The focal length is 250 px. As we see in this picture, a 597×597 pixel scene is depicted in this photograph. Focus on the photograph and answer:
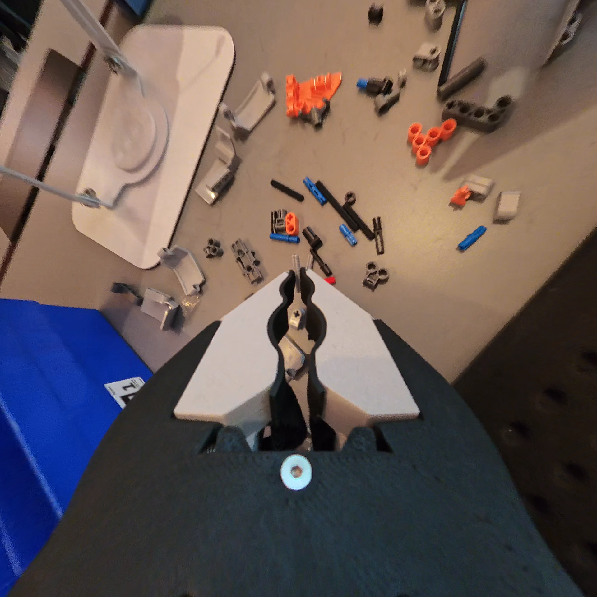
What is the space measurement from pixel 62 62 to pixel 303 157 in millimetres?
397

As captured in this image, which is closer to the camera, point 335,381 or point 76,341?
point 335,381

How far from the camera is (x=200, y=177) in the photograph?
22.8 cm

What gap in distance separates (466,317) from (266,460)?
0.141 metres

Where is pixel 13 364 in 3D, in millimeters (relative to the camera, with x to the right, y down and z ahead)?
(-184, 43, 162)

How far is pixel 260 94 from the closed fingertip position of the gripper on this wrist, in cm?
16.1

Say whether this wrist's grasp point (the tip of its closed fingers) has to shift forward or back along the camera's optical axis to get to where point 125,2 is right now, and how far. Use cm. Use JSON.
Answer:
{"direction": "forward", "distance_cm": 9.9}

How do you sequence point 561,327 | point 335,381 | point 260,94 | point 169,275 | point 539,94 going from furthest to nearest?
point 169,275 → point 260,94 → point 539,94 → point 561,327 → point 335,381

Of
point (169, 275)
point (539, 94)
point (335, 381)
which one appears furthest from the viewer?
point (169, 275)

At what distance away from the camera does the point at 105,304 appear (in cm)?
27.1

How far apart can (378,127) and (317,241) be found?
0.284ft

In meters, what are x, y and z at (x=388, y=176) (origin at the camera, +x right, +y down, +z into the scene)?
(0.060, -0.080, 0.165)

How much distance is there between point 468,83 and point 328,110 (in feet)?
0.283

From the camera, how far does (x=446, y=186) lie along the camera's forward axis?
152mm

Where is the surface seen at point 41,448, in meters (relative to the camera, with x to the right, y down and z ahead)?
(-0.133, 0.078, 0.129)

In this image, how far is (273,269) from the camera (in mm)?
195

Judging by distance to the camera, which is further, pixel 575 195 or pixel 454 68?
pixel 454 68

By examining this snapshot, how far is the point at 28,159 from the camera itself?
1.149ft

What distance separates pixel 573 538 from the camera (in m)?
0.108

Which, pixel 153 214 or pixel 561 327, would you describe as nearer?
pixel 561 327

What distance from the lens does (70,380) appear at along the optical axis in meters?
0.178

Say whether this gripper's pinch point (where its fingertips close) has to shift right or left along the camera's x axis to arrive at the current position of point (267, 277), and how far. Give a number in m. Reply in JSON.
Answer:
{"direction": "left", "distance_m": 0.024}

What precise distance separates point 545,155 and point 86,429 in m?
0.306

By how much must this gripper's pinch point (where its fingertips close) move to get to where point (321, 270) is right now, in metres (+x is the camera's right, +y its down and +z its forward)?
(0.016, -0.005, 0.028)

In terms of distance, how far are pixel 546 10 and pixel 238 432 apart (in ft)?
0.831

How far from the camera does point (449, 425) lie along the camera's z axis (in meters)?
0.061

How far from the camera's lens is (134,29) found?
0.871 feet
